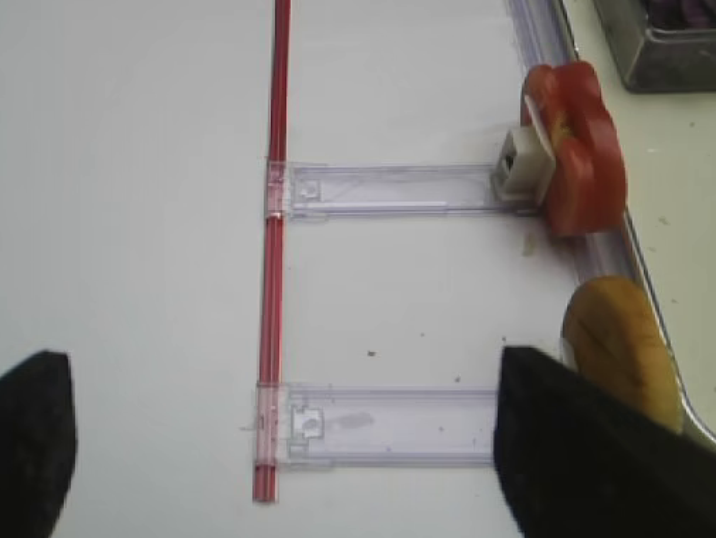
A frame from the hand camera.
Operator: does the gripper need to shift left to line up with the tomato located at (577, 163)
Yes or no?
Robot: no
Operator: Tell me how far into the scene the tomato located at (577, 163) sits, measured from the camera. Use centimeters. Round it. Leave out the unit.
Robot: 32
